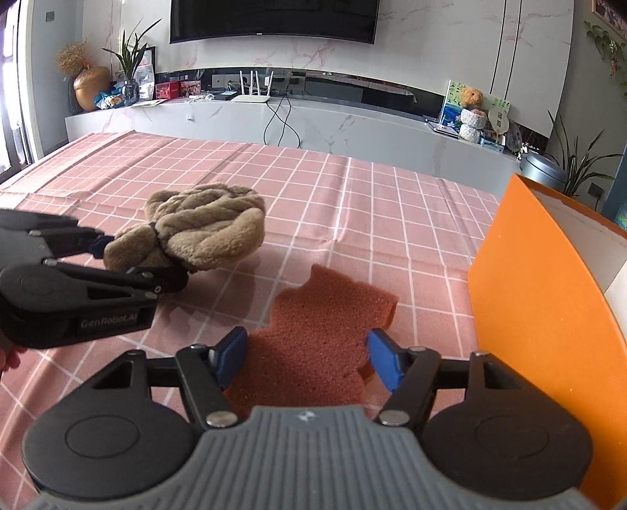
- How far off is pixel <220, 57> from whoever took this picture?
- ~138 cm.
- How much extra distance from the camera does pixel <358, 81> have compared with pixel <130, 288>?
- ~123 cm.
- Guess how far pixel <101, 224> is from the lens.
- ~28 cm.
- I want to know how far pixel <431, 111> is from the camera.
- ~137 cm.
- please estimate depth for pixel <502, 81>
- ~112 cm.
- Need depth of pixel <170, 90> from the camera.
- ~147 cm.
